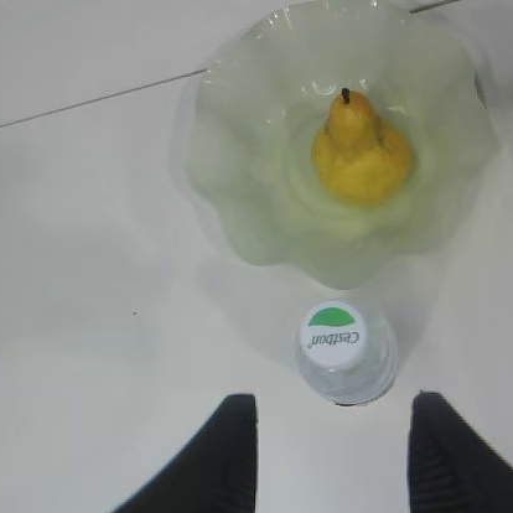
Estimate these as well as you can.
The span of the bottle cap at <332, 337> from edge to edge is 3 cm.
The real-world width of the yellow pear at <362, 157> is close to 7 cm.
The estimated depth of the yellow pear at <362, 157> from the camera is 42 cm.
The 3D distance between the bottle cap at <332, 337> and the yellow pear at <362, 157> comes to 18 cm.
